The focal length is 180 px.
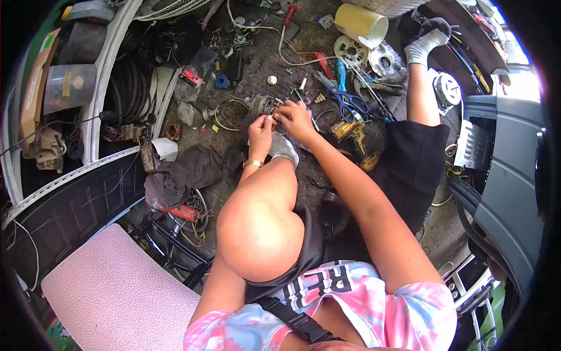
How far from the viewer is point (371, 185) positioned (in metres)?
0.315

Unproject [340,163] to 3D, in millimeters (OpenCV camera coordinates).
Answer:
(144, -26, 370)

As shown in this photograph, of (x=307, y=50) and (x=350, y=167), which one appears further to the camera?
(x=307, y=50)

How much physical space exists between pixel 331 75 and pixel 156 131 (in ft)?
2.453

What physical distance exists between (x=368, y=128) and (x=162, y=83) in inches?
31.82

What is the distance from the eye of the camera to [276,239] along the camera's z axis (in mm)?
206

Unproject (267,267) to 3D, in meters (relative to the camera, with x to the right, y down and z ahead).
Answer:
(-0.008, 0.112, 0.203)

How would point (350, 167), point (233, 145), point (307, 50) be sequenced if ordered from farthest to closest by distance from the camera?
1. point (233, 145)
2. point (307, 50)
3. point (350, 167)

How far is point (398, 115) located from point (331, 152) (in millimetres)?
361

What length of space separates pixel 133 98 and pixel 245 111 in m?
0.446

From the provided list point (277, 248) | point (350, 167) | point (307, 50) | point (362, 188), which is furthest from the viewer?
point (307, 50)

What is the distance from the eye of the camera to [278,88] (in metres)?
0.567

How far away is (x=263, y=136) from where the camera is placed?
43.7 cm

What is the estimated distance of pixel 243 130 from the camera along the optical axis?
0.549 m

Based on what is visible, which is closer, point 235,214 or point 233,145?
point 235,214

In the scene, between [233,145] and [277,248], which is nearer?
[277,248]

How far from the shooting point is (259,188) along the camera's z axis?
0.837 ft

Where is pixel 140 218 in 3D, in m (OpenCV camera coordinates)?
(-1.024, 0.326, 1.080)

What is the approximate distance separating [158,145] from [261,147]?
0.486m

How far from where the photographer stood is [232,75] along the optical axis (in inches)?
22.18

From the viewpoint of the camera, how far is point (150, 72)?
51.3cm

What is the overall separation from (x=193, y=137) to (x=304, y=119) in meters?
0.510

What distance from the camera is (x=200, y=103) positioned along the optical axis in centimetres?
64.1
